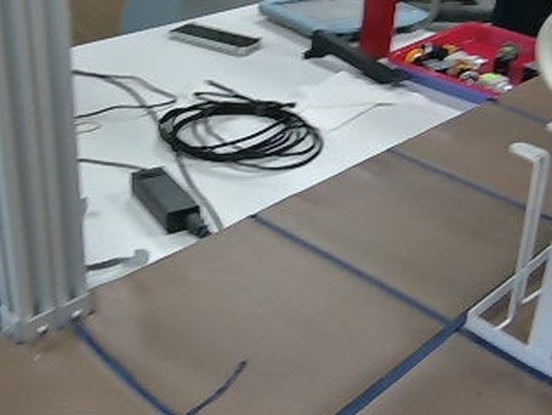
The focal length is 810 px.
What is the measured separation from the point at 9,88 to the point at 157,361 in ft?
0.784

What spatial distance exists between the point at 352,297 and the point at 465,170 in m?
0.302

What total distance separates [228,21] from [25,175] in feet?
3.552

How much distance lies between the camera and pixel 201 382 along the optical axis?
0.617m

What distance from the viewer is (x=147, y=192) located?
3.104 ft

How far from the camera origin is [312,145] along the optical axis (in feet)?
3.726

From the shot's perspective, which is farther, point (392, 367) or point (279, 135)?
point (279, 135)

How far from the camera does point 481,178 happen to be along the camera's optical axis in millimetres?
929

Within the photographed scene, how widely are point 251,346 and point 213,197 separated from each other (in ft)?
1.207

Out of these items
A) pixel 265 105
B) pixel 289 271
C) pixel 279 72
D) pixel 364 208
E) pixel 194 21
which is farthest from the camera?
pixel 194 21

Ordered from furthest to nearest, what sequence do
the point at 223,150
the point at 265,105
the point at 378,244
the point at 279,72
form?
1. the point at 279,72
2. the point at 265,105
3. the point at 223,150
4. the point at 378,244

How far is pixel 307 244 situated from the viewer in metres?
0.787

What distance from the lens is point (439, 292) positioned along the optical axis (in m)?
0.737

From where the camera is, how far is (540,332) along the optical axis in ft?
2.110

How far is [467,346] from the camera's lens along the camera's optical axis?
2.217 feet

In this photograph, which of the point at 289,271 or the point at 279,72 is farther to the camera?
the point at 279,72

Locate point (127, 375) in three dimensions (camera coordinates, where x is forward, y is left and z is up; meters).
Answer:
(0.618, 0.111, -0.125)

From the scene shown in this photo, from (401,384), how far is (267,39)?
0.999m

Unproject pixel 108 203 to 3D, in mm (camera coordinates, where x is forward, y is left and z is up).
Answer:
(967, 199, 6)

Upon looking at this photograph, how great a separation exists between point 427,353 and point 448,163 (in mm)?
347

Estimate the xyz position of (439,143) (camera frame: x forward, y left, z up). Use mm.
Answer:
(1004, -204, 79)

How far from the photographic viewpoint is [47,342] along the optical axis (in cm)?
63.5

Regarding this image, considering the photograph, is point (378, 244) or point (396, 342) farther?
point (378, 244)
